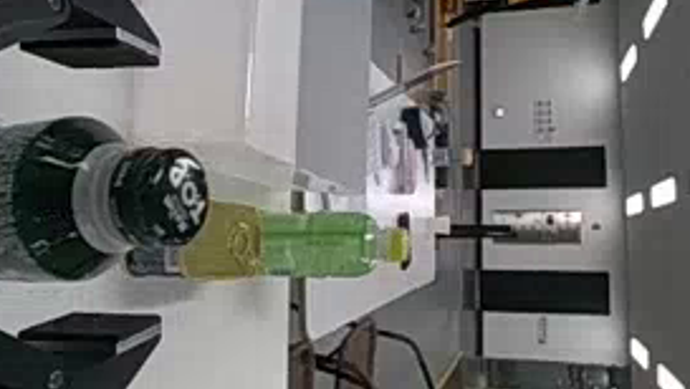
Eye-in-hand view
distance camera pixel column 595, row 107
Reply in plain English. The camera is 703 centimeters from pixel column 595, row 107.
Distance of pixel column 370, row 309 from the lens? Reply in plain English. I'd estimate 122 centimeters.
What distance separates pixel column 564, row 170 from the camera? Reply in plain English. Its depth is about 717 centimeters.
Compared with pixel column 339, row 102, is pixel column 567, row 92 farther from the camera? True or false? true
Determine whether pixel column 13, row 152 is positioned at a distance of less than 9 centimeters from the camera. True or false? false
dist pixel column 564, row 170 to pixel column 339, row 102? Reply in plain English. Roughly 721 centimeters.
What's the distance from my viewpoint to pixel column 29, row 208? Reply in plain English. Approximately 20 centimeters.
